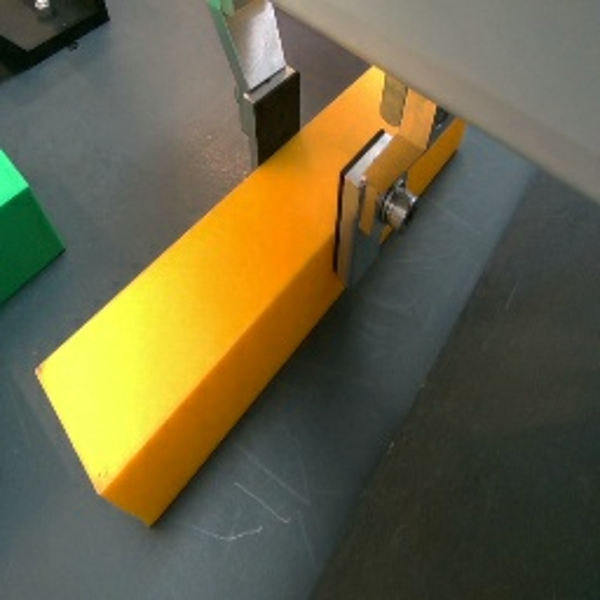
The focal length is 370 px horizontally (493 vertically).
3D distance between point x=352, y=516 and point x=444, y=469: 3 cm
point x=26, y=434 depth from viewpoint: 13 cm
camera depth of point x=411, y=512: 10 cm
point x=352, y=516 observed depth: 12 cm
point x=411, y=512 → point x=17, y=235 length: 17 cm
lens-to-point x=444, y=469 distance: 10 cm
